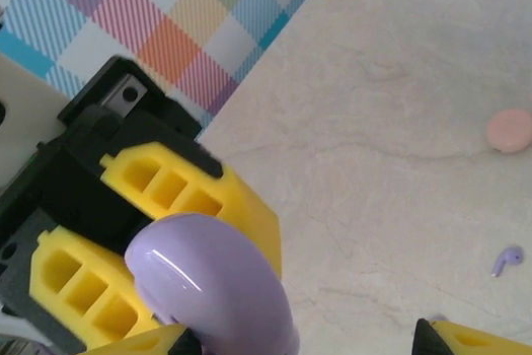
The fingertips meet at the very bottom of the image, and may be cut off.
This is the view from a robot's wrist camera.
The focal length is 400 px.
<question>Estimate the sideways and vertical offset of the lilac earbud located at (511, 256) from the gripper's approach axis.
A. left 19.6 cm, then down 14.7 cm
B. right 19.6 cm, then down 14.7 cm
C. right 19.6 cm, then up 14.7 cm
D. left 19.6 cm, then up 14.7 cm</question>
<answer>B.</answer>
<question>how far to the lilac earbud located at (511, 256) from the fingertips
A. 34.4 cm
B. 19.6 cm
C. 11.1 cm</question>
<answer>A.</answer>
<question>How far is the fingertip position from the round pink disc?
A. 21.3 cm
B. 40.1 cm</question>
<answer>B.</answer>
